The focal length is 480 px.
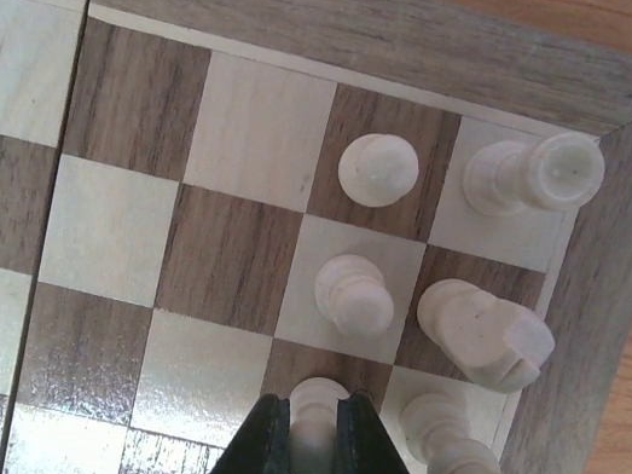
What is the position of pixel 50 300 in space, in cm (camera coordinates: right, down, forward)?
(-6.3, 1.5, 11.1)

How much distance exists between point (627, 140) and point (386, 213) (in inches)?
2.33

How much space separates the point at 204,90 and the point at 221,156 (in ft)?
0.050

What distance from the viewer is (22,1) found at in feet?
0.347

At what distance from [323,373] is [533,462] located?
5.9 centimetres

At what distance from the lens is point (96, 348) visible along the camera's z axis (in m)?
0.112

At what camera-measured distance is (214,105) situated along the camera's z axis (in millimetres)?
108

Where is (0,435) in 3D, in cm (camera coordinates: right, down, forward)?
(-7.8, 4.9, 11.3)

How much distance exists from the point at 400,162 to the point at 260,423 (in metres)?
0.050

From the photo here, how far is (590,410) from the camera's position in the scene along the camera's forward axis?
116 millimetres

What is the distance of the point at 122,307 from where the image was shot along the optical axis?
0.365 feet

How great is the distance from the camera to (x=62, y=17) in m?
0.106

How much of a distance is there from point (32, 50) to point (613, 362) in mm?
156

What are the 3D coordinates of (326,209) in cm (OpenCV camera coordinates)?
(0.2, -0.6, 11.1)

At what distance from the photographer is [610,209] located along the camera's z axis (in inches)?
4.44

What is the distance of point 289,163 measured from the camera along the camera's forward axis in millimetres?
110

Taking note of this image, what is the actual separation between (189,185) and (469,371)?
0.072 metres

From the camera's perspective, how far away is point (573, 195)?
0.081 m
